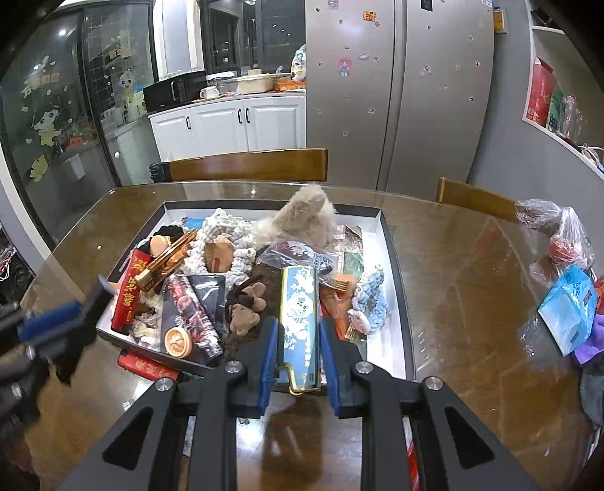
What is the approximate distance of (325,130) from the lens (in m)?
0.987

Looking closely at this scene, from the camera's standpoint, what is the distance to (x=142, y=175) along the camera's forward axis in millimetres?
1699

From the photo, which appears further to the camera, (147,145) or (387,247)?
(147,145)

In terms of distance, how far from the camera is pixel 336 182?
1185 mm

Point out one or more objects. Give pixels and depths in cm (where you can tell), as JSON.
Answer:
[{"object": "blue flowered lighter", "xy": [300, 302], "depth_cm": 12.8}, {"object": "glass-topped table", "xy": [472, 283]}]

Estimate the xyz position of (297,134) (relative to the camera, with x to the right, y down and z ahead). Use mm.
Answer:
(-1, -852, 1398)

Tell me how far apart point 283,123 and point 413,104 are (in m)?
0.866

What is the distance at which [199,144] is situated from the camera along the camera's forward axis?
152.9cm

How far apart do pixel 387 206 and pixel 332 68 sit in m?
0.850

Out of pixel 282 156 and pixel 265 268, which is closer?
pixel 265 268

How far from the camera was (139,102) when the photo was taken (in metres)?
1.310

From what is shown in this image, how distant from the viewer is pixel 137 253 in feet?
0.567

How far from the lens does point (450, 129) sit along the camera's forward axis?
0.804 m

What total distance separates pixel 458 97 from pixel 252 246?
1.175 metres

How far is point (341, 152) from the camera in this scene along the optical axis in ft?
3.470

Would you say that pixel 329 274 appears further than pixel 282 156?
No

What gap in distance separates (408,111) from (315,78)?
0.450m

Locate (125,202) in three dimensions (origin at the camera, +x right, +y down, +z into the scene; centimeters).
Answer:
(-39.0, -13.2, 40.5)
